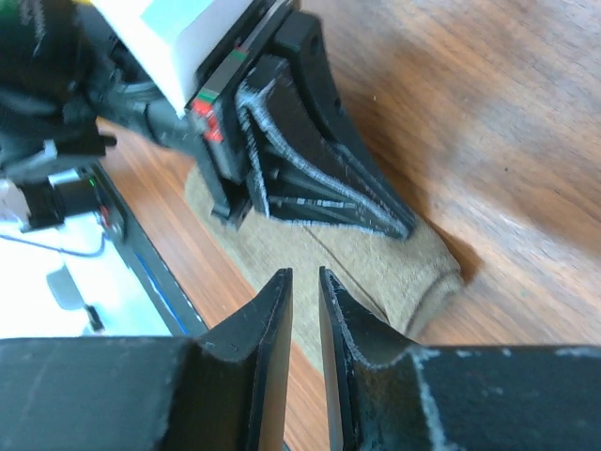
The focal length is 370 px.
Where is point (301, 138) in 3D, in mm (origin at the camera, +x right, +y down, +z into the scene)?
(-3, -38, 153)

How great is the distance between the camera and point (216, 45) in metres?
0.13

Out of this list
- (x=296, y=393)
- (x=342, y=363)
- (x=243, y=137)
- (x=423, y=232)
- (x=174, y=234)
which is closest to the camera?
(x=342, y=363)

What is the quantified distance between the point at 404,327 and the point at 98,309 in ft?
3.06

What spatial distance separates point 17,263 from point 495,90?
203.4cm

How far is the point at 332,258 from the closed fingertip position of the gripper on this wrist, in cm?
12.2

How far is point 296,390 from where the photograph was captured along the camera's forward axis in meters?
0.37

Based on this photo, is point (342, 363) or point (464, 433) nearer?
point (464, 433)

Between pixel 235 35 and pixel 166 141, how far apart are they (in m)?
0.07

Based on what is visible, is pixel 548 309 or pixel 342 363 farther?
pixel 548 309

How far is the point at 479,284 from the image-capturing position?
19.8 centimetres

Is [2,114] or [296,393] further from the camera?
[296,393]

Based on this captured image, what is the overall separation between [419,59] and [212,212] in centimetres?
13.5

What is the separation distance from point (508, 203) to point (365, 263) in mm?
101

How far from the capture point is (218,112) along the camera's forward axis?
0.13 metres

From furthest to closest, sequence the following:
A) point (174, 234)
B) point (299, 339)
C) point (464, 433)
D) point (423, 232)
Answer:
point (174, 234) > point (299, 339) > point (423, 232) > point (464, 433)

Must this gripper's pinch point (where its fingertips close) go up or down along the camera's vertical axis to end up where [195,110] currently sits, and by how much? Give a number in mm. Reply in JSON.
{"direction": "up", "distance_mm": 61}

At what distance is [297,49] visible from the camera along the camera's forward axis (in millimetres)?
138

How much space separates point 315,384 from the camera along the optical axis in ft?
1.11

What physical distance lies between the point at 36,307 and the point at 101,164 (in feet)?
4.78

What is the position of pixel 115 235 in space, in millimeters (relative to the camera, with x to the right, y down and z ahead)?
(-335, 7, 637)

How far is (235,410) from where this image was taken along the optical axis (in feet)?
0.17

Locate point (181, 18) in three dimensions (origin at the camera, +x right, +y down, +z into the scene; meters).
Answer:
(-0.040, -0.068, 0.116)

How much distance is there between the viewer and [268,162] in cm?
17.3

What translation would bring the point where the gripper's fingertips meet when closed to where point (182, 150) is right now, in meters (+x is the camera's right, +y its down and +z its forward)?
(-0.060, -0.057, 0.030)

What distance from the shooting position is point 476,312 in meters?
0.20

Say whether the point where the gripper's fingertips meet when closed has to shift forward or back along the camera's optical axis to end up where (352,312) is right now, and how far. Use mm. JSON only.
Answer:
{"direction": "back", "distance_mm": 51}
